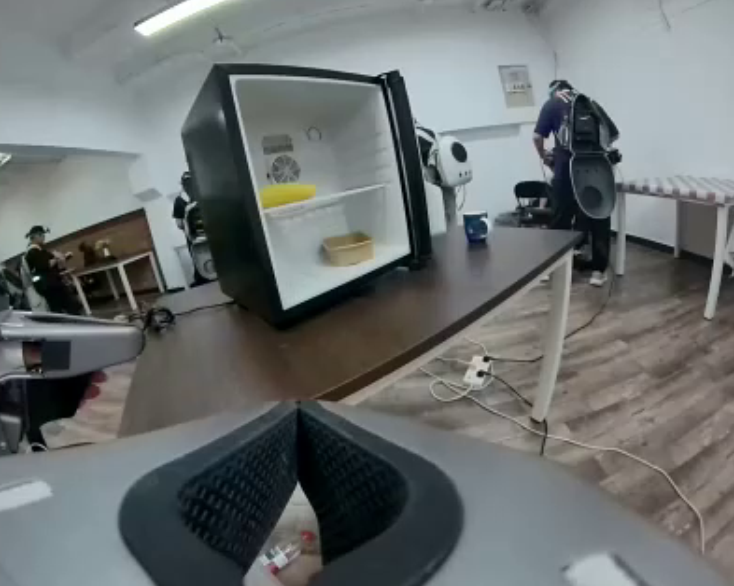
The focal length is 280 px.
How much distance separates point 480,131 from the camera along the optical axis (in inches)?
126.47

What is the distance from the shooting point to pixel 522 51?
280.9 centimetres

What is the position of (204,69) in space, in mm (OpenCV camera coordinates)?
(-1881, -2742, 2410)

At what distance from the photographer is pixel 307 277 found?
63.4 centimetres

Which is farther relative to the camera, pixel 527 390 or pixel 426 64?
pixel 426 64

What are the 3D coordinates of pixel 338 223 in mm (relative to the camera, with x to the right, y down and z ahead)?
(-80, -209, 827)

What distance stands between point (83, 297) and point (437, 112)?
18.839ft

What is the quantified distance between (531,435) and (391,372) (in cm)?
104.3

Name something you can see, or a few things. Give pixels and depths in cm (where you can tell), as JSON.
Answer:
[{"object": "black fridge", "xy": [303, 185]}, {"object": "tan container", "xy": [350, 249], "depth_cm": 65.1}]

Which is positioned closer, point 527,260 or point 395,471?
point 395,471

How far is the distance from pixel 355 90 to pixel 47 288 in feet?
14.408

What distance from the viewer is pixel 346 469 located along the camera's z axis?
0.289ft

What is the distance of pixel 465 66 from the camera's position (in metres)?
2.867

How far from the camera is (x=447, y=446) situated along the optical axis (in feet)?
0.276

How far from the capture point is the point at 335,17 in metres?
2.391

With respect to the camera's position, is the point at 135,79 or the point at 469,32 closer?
the point at 135,79

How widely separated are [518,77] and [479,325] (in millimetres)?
4100

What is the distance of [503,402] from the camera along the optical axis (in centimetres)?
128.8
